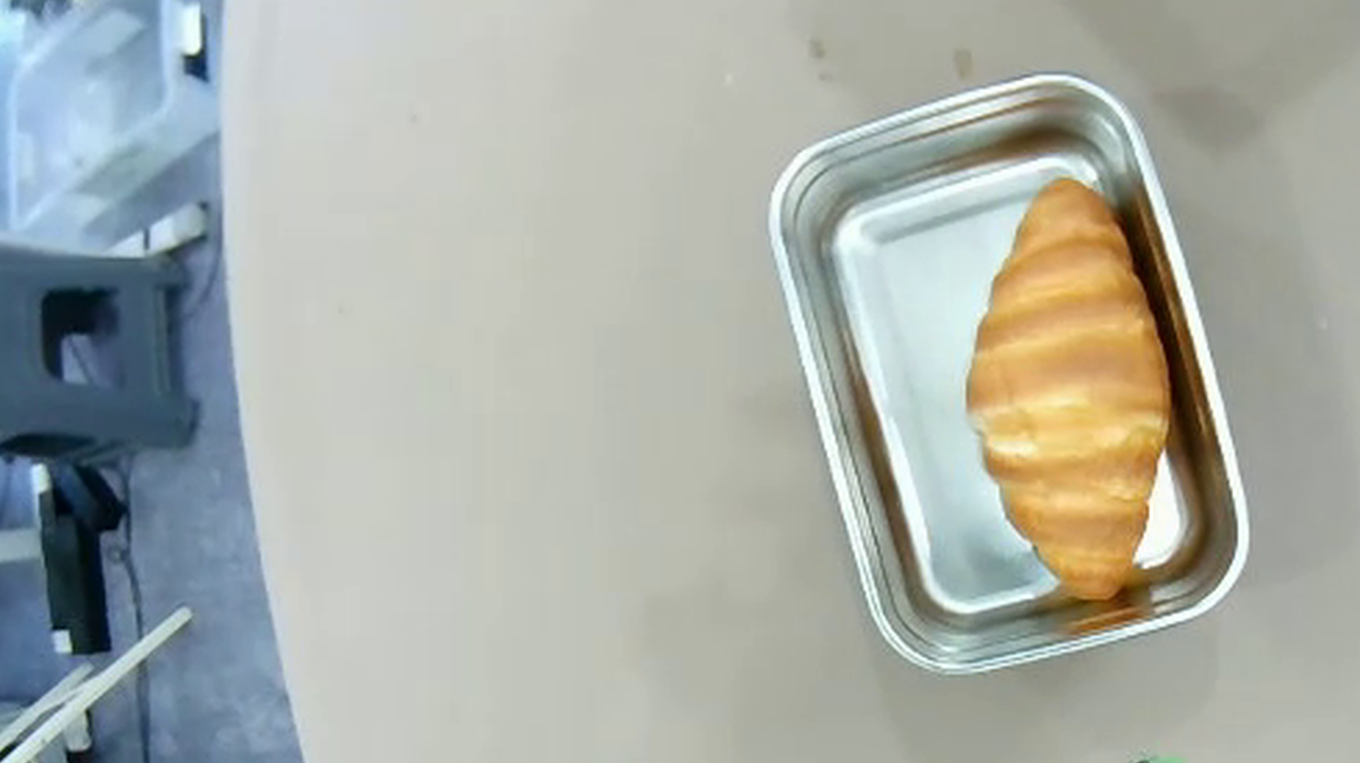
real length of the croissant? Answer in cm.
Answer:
14.5 centimeters
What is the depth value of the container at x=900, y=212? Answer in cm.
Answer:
37.0 centimeters
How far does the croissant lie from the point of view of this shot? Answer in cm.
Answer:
32.2 centimeters
